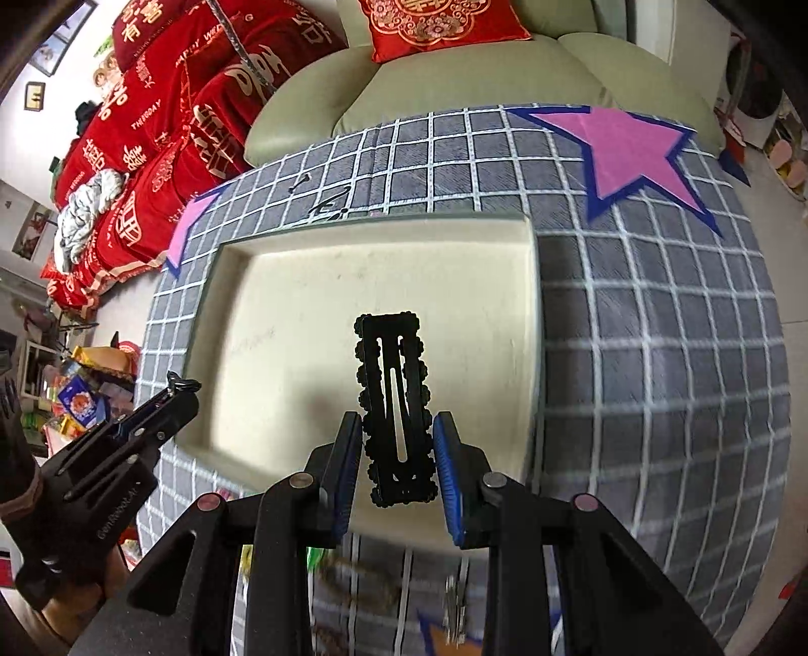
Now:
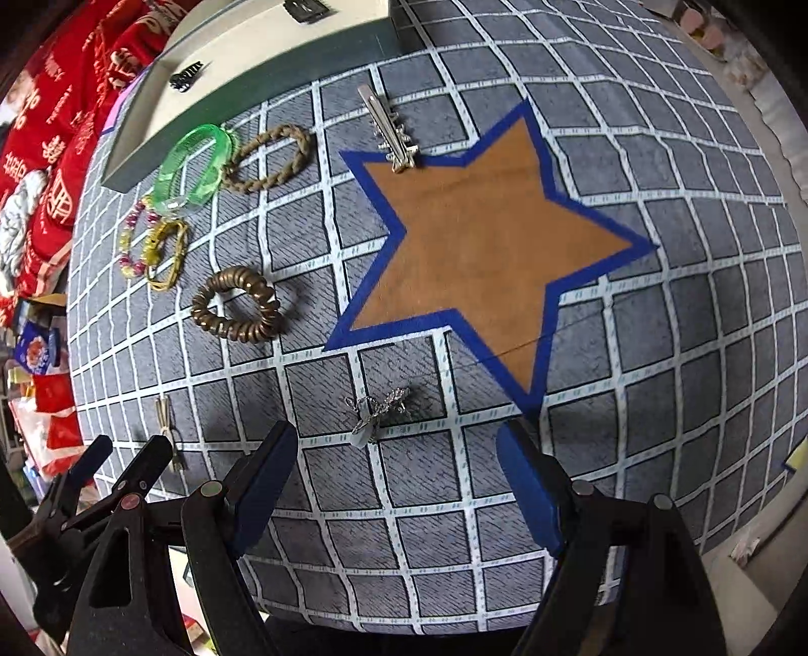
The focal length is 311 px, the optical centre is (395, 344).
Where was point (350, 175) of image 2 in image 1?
[418, 627]
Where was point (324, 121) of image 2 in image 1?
[411, 581]
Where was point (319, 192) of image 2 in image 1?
[395, 626]
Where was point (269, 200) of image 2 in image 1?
[358, 609]
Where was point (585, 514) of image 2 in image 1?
on the gripper
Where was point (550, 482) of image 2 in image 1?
on the gripper
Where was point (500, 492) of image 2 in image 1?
out of view
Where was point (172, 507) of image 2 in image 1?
on the gripper
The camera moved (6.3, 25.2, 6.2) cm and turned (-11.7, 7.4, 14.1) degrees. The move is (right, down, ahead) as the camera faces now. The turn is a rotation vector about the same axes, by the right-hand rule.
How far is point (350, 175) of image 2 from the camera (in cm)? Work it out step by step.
In image 1: (418, 627)
Lens distortion: too large to triangulate
Depth ≈ 14.0 cm
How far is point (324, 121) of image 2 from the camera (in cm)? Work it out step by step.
In image 1: (411, 581)
Lens distortion: too large to triangulate
Depth ≈ 14.3 cm
